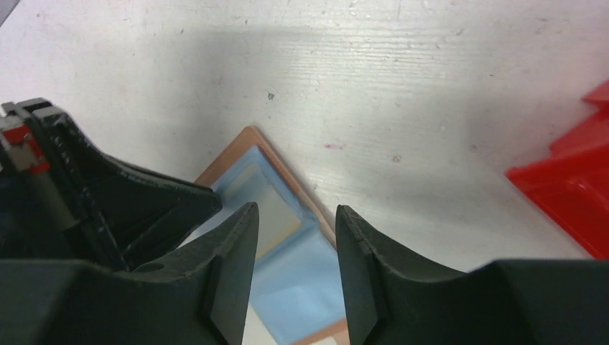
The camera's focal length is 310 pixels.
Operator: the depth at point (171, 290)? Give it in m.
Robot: 0.050 metres
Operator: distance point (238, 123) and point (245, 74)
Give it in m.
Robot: 0.036 metres
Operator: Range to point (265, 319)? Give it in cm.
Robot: 25.3 centimetres
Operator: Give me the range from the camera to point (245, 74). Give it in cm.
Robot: 22.0 centimetres
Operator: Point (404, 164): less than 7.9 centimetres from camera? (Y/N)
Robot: N
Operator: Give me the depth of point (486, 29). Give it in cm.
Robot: 16.5 centimetres
